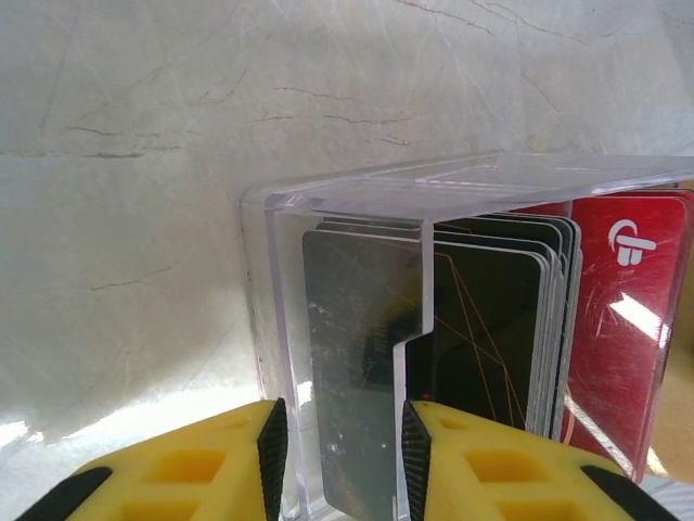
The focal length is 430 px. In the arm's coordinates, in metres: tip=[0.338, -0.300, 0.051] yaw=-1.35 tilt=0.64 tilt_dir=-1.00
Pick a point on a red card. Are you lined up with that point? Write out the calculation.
Red card: at (637, 233)
Spot straight below the gripper: (280, 368)
Error right in the picture ~ 0.059 m
Error up in the picture ~ 0.040 m
Picture right, in the arm's axes = (cos(yaw), sin(yaw)) = (cos(-1.35), sin(-1.35)) = (0.219, -0.976)
Picture up, in the arm's axes = (-sin(yaw), cos(yaw)) = (0.976, 0.219)
Move = error right * picture right + error up * picture up = 0.059 * (0.219, -0.976) + 0.040 * (0.976, 0.219) = (0.052, -0.049) m
Goal = tip + move = (0.338, -0.300) + (0.052, -0.049) = (0.390, -0.349) m
Distance to move = sqrt(0.052**2 + (-0.049)**2) = 0.071 m
Lined up (within 0.02 m)? 0.071 >= 0.02, so no
